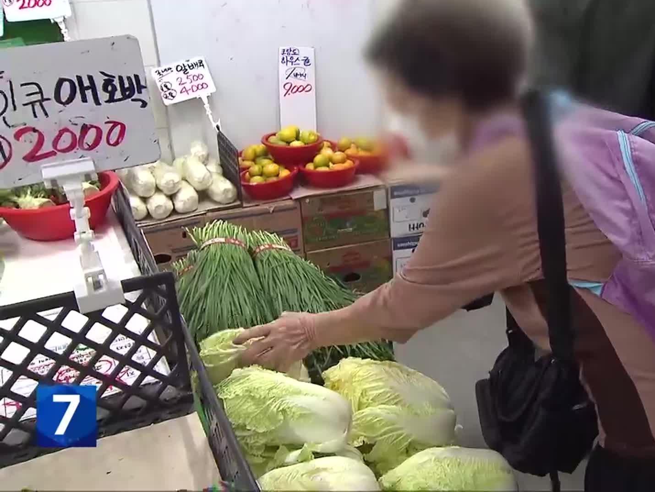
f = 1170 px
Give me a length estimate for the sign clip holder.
It measures roughly 0.19 m.
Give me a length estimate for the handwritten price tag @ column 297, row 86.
It measures roughly 0.23 m.
